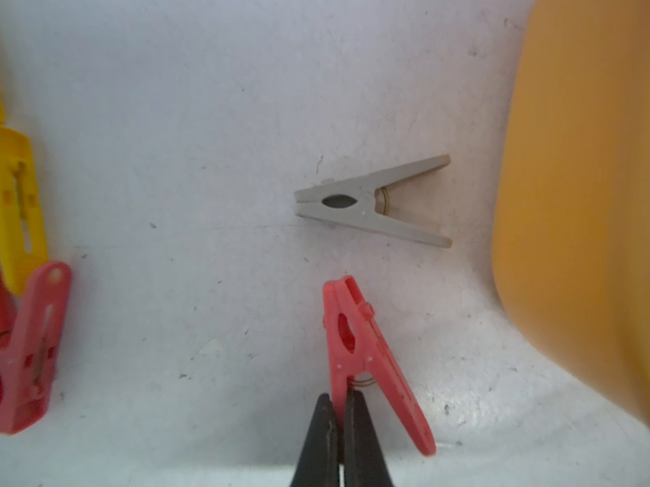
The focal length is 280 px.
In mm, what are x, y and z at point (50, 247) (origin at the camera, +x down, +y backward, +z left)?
(1, -103, 98)

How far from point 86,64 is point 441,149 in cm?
13.0

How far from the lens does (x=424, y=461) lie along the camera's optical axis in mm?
102

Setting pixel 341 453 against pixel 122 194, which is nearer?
pixel 341 453

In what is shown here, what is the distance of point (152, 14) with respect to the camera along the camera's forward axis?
10.1 cm

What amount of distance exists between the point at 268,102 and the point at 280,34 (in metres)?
0.02

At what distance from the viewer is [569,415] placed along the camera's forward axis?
10.1 centimetres

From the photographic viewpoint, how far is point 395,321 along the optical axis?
101 millimetres

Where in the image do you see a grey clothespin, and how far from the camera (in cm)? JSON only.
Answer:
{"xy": [360, 202], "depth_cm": 9.9}

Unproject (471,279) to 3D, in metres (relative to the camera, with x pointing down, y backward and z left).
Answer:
(0.012, -0.100, -0.054)

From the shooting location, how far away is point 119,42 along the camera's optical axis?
0.334 ft

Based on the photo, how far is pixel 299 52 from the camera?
0.330 feet

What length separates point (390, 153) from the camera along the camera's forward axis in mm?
100

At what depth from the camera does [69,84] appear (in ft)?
0.34

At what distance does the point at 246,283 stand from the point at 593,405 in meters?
0.14

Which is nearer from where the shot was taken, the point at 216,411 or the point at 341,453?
the point at 341,453

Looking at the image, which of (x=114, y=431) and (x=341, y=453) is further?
(x=114, y=431)

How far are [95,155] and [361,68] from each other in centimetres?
10.0

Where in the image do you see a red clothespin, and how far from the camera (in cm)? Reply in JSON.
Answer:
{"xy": [363, 354], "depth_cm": 8.7}
